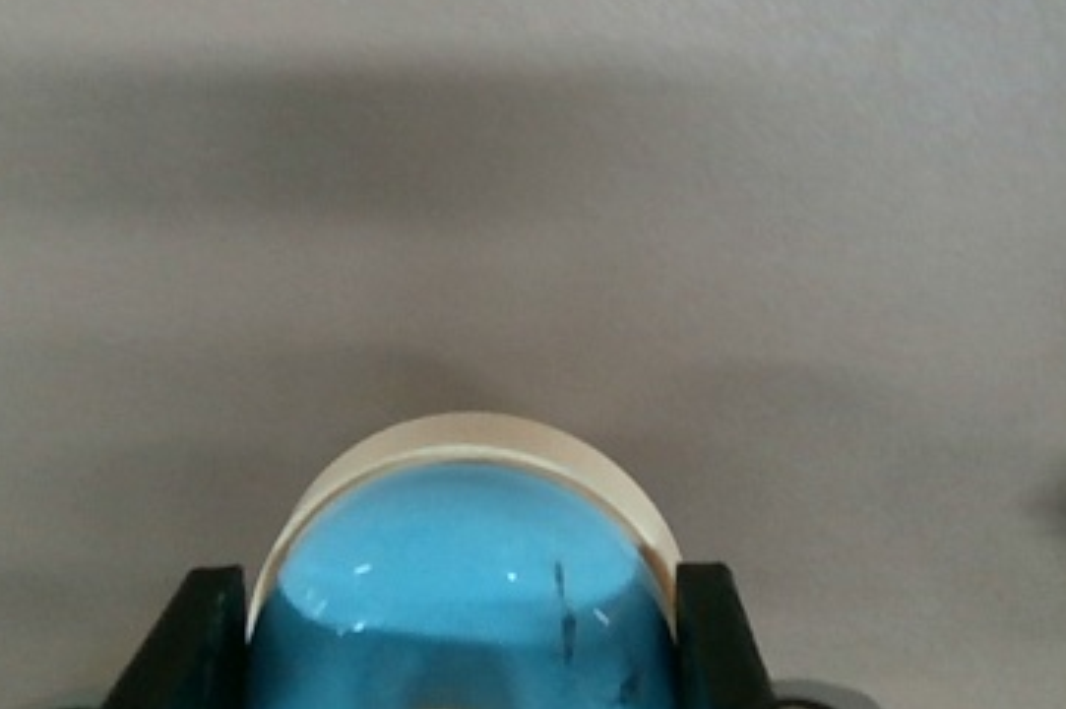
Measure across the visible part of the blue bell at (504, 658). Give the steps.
Real size ≈ 5.4 cm
Opposite edges: (252, 658), (674, 658)
Size in pixels = 674 − 252 = 422 px
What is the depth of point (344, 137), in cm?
22.3
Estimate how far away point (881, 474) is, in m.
0.223
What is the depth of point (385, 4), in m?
0.219
